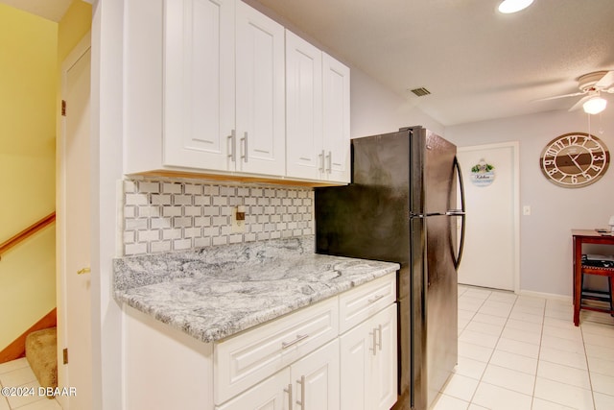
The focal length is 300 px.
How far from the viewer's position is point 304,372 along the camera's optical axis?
111 cm

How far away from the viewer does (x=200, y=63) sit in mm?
1162

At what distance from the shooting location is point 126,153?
1.24 metres

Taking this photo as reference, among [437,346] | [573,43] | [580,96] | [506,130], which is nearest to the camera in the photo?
[437,346]

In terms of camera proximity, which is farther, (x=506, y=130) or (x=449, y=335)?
(x=506, y=130)

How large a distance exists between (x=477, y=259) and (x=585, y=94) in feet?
7.82

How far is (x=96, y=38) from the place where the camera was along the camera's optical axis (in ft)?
4.07

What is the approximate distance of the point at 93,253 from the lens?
49.6 inches

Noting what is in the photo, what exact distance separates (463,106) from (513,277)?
245cm

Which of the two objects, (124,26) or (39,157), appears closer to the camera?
(124,26)

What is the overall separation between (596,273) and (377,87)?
2822 millimetres

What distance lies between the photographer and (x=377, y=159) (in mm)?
1865

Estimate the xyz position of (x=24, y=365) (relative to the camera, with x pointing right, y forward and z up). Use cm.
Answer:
(-211, 226, -120)

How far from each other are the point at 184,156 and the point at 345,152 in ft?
3.51

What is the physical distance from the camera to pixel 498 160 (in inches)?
169

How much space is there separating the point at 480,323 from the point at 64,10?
4.14m

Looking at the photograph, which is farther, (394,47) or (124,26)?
(394,47)

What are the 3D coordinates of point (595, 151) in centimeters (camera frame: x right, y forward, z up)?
(343, 359, 64)

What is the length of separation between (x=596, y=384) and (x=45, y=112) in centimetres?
472

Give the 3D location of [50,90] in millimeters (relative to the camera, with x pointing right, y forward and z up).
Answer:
(-2237, 2629, 995)

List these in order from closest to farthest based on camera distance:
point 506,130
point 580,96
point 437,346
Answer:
point 437,346, point 580,96, point 506,130

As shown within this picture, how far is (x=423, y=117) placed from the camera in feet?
13.2

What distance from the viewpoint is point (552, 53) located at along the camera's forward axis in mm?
2398
